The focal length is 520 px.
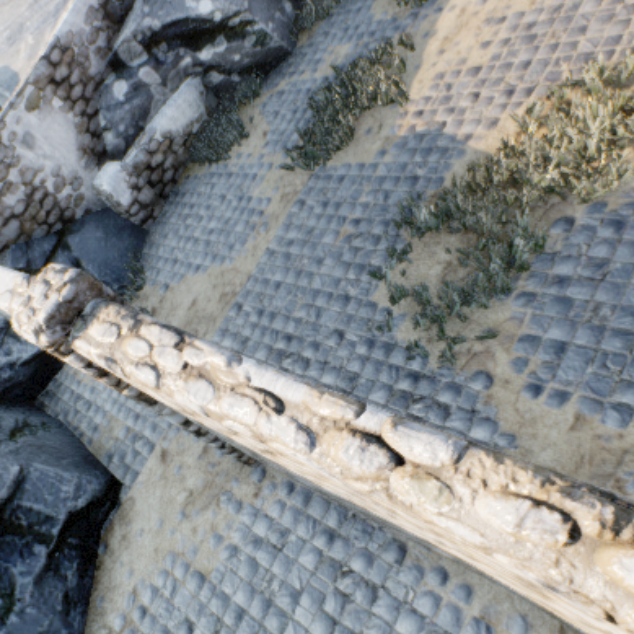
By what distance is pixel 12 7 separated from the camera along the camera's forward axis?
14.5 m

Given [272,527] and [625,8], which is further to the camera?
[625,8]

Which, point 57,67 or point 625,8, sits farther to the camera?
point 57,67

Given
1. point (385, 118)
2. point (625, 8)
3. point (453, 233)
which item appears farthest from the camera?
point (385, 118)

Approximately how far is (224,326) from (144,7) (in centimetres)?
665

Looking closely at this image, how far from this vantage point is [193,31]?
35.7 ft

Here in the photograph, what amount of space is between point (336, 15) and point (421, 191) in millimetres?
6012

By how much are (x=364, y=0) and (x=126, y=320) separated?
9700 mm

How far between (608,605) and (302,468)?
1887mm

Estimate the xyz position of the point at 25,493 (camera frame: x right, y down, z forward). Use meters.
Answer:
(-3.81, 2.30, 6.24)

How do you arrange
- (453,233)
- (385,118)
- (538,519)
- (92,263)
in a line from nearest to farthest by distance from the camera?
(538,519), (453,233), (385,118), (92,263)

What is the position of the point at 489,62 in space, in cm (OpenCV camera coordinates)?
(241, -353, 834)

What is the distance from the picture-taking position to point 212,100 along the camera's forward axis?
11587 millimetres

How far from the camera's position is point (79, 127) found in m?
10.3

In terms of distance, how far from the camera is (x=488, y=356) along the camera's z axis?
573 centimetres

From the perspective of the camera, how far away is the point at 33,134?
964cm

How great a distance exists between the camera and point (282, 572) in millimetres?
5361

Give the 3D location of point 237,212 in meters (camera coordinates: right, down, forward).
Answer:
(-1.45, -1.77, 9.52)

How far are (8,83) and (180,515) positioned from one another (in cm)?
1094

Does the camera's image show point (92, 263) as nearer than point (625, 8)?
No

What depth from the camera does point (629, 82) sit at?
6.90 m

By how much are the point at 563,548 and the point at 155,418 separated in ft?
22.2

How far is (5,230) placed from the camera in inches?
367
